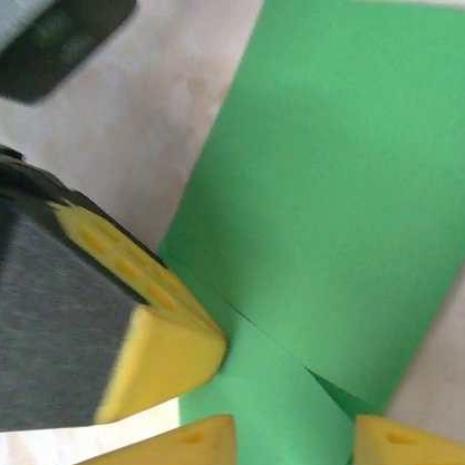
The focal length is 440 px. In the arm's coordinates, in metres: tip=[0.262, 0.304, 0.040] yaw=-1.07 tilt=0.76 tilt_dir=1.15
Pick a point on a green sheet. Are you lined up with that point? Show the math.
Green sheet: pixel (374, 125)
Spot straight below the gripper: (353, 413)
Gap right in the picture ≈ 0.009 m
Gap up in the picture ≈ 0.081 m
Picture right, in the arm's axes = (cos(yaw), sin(yaw)) = (cos(-1.07), sin(-1.07)) = (0.480, -0.877)
Picture up, in the arm's axes = (-sin(yaw), cos(yaw)) = (0.877, 0.480)
Move = gap right × picture right + gap up × picture up = 0.009 × (0.480, -0.877) + 0.081 × (0.877, 0.480) = (0.075, 0.031) m
Target = tip + move = (0.262, 0.304) + (0.075, 0.031) = (0.337, 0.335) m
Distance to move = √(0.075² + 0.031²) = 0.081 m
Lined up (within 0.02 m)? 0.081 ≥ 0.02, so no
